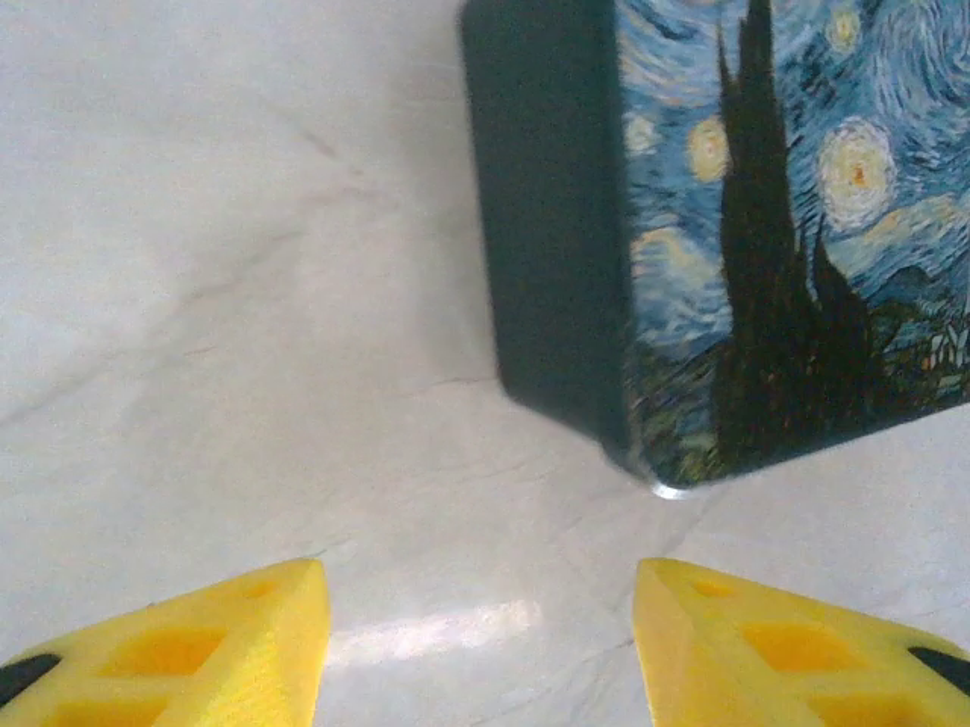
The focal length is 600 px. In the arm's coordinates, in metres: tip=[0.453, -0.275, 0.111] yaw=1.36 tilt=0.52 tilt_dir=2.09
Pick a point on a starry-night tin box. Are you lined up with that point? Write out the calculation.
Starry-night tin box: pixel (725, 190)
Spot straight below the gripper: (360, 453)
Offset right in the image ≈ 0.055 m
Offset up in the image ≈ 0.066 m
Image right, in the arm's axes = (cos(yaw), sin(yaw)) = (cos(1.36), sin(1.36)) = (0.209, 0.978)
Image up, in the arm's axes = (-sin(yaw), cos(yaw)) = (-0.978, 0.209)
Move = offset right × image right + offset up × image up = 0.055 × (0.209, 0.978) + 0.066 × (-0.978, 0.209) = (-0.053, 0.068) m
New position = tip + move = (0.453, -0.275) + (-0.053, 0.068) = (0.400, -0.207) m
Length of the move = √((-0.053)² + 0.068²) = 0.086 m
Lined up (within 0.02 m)? 0.086 ≥ 0.02, so no
